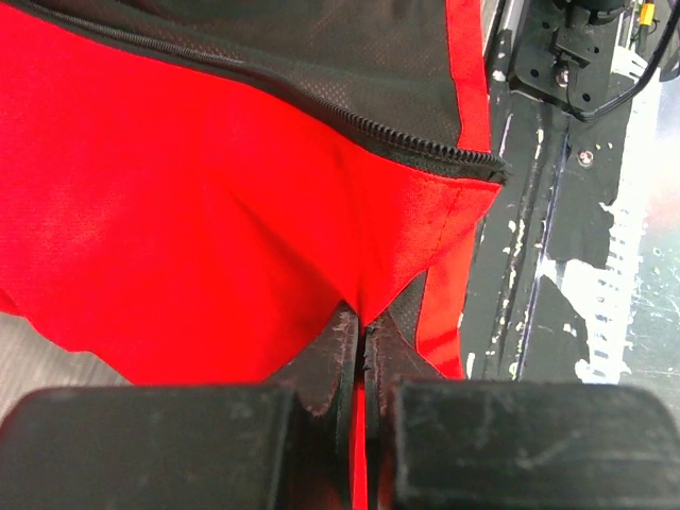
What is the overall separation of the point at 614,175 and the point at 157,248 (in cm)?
28.1

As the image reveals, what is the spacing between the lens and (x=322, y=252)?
5.35 inches

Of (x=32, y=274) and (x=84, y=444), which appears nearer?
(x=84, y=444)

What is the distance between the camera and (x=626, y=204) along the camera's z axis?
11.48 inches

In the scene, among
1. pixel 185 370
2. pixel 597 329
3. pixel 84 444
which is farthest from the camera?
pixel 597 329

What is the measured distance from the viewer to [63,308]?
0.199m

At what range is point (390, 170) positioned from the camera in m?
0.107

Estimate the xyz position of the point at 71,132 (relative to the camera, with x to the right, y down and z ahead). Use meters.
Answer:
(-0.122, -0.056, 0.215)

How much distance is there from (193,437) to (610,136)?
342 mm

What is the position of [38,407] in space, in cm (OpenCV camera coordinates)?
(-2.2, 1.1, 3.5)

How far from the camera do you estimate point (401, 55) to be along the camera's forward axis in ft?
0.926

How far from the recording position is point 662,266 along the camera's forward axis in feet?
0.943

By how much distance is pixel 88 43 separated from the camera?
22.5 cm

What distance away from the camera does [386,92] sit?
0.251 m

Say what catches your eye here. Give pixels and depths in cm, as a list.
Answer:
- zip (395, 141): 10.4 cm

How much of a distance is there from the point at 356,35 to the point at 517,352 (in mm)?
211

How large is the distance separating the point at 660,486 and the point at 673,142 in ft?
1.211

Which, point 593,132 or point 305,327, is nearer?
point 305,327
